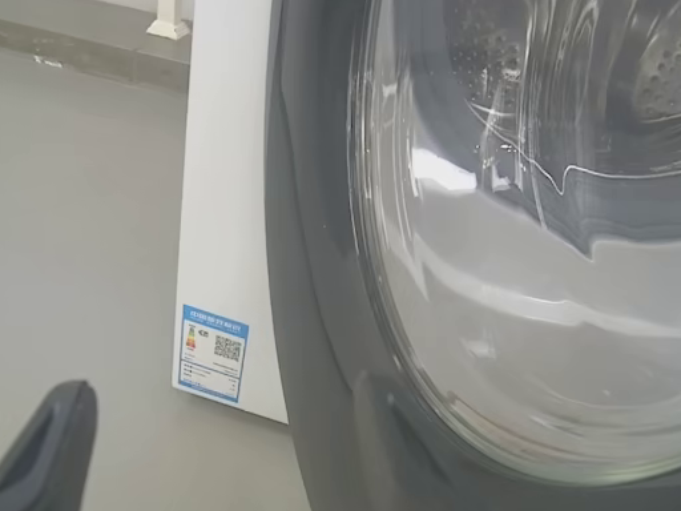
Out of the spot at (224,462) and the spot at (48,234), which is closer in?
=> spot at (224,462)
how about the spot at (131,113), is it farther than 30 inches from the camera
(yes/no)
=> Yes.
What's the range from the camera to the spot at (59,358), in inches? Just the number.
=> 25.6
Find the distance between the spot at (111,43) and the camera. Measure in inches. Just the number.
=> 49.1
Estimate the camera's range to the spot at (44,375). Measure in inches. Just the number.
=> 24.7
Estimate depth: the spot at (279,505). Measure in inches. Just the number.
=> 22.7
